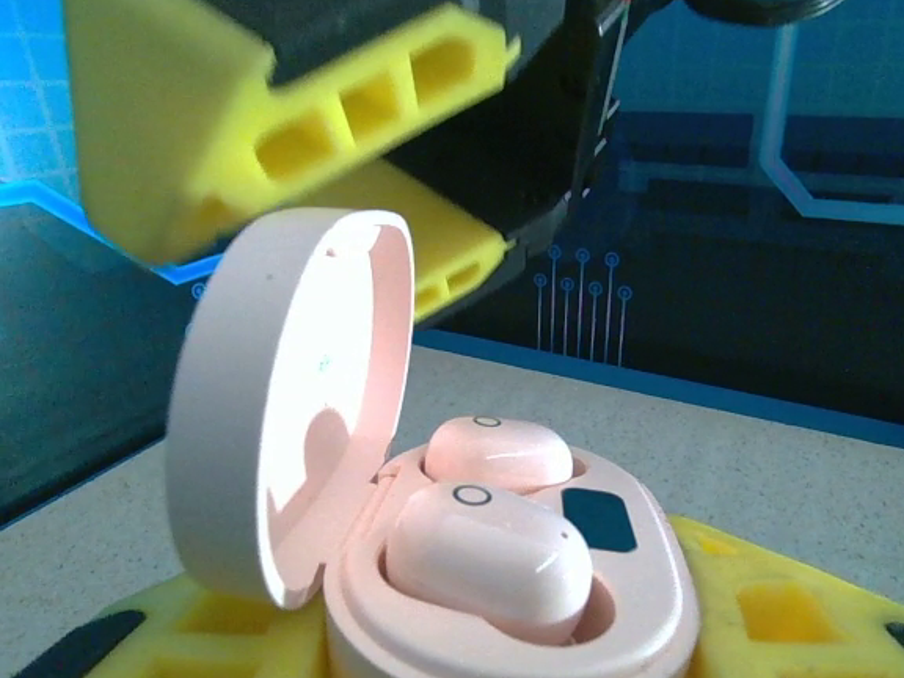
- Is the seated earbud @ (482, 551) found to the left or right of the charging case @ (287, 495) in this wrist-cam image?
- right
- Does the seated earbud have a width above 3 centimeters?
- no
